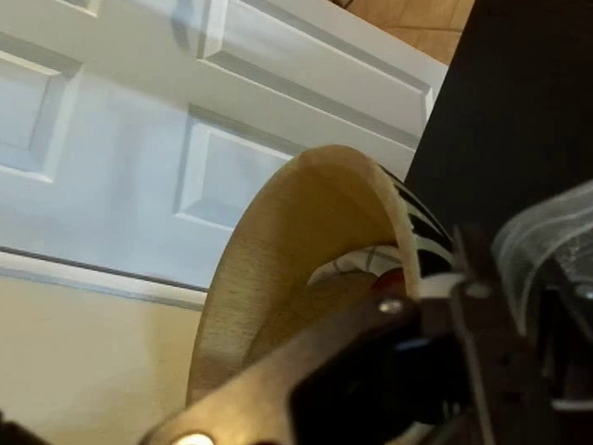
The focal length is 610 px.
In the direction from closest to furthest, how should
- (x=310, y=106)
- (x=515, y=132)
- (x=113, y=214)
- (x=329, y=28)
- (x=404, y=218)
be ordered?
(x=404, y=218), (x=515, y=132), (x=113, y=214), (x=310, y=106), (x=329, y=28)

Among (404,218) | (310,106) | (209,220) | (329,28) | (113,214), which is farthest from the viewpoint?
(329,28)

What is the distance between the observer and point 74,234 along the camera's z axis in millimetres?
934

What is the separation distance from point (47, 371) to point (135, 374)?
9.9cm

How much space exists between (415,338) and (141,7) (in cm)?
113.7

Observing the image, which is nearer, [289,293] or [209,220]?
[289,293]

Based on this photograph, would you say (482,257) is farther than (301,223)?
No

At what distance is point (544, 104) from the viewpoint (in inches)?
18.56

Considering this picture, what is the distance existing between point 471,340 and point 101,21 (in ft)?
3.62

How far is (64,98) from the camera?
1002 mm

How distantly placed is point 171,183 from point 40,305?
297 millimetres

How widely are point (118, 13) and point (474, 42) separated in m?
0.74

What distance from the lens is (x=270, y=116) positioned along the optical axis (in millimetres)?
1209

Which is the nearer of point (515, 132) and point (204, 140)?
point (515, 132)

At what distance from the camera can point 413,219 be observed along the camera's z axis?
352 millimetres

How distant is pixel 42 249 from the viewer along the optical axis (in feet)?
2.96

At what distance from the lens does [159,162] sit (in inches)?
41.25

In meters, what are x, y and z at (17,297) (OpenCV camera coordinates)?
(-0.340, 0.092, 0.820)

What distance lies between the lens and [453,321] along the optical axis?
0.12m

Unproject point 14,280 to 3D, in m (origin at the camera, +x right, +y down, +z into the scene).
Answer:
(-0.352, 0.072, 0.842)

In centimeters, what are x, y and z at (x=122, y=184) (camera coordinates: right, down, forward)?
(-26.5, -6.0, 100.1)

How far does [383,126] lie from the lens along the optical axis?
137.5 cm

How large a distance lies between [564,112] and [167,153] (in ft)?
2.43
